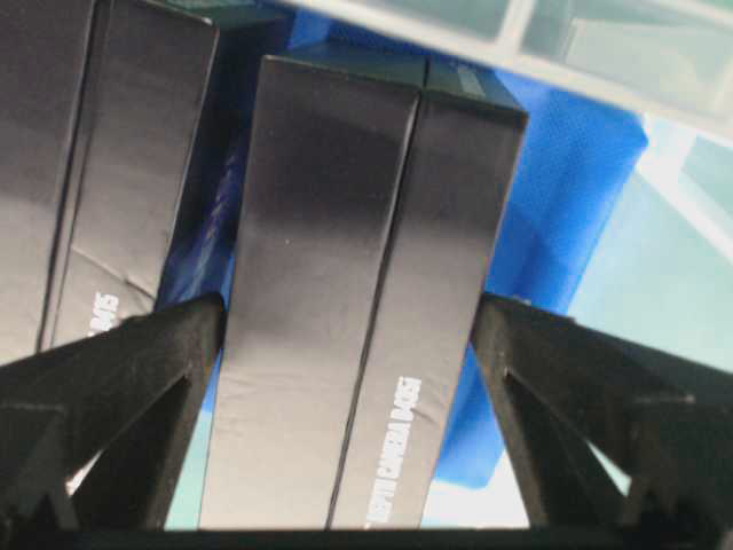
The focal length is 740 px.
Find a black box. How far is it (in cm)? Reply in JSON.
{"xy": [337, 105], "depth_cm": 13.5}
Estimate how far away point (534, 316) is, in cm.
13.6
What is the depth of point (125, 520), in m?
0.117
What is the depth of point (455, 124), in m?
0.137
